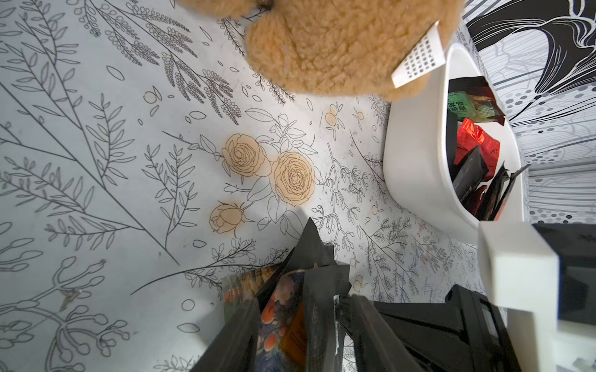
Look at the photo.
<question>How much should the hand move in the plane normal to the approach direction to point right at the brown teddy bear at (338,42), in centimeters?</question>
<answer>right: 2.0 and up: 10.2</answer>
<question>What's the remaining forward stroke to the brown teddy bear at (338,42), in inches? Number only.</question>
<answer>2.7</answer>
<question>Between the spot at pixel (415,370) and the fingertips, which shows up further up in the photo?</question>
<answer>the fingertips</answer>
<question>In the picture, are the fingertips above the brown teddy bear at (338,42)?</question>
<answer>no</answer>
